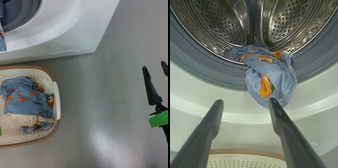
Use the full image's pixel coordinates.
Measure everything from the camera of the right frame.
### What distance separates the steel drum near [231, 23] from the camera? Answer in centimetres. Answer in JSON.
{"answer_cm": 45.6}

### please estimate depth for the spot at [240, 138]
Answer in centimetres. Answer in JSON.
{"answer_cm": 29.6}

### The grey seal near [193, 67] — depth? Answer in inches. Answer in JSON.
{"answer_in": 7.0}

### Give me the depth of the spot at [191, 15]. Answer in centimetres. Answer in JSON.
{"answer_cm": 40.7}

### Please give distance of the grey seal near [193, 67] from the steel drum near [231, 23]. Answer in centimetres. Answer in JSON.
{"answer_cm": 35.4}

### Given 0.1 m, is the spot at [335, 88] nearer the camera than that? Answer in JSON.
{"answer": false}

